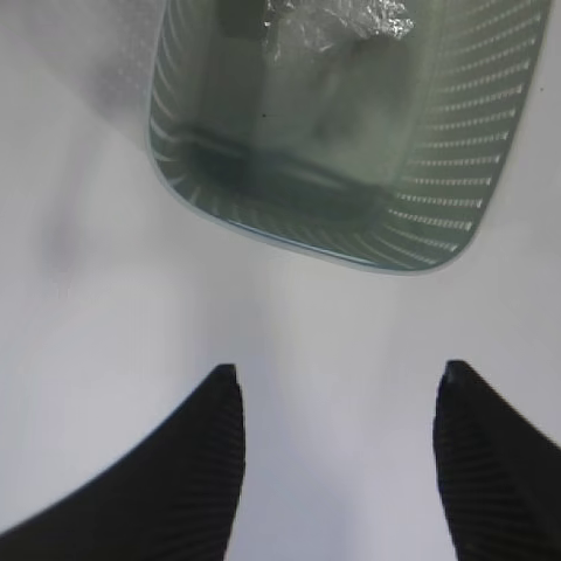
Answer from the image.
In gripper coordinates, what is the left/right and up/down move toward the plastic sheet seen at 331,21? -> right by 0.001 metres, up by 0.061 metres
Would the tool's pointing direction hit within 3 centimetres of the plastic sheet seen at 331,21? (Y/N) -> N
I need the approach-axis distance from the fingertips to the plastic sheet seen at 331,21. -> approx. 0.214 metres
